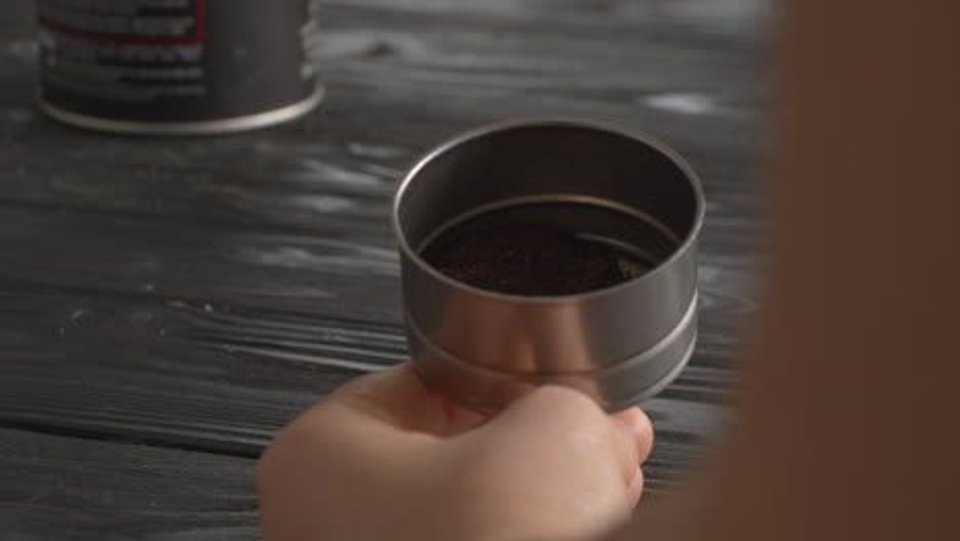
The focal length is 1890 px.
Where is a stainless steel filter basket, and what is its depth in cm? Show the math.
Pixel: (565, 324)
Edges: (405, 287), (696, 238)
Span in pixels = √((696 − 405)² + (287 − 238)²) = 295 px
Actual span ≈ 6.0 cm
Depth = focal length × actual span ÷ span in pixels = 1890 × 6.0 ÷ 295 = 38.4 cm
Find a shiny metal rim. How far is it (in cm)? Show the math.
Pixel: (189, 126)
Edges: (44, 111), (323, 99)
Span in pixels = √((323 − 44)² + (111 − 99)²) = 279 px
Actual span ≈ 9.4 cm
Depth = focal length × actual span ÷ span in pixels = 1890 × 9.4 ÷ 279 = 63.7 cm
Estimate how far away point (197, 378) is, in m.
0.489
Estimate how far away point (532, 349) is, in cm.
37.0
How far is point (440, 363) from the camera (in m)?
0.383
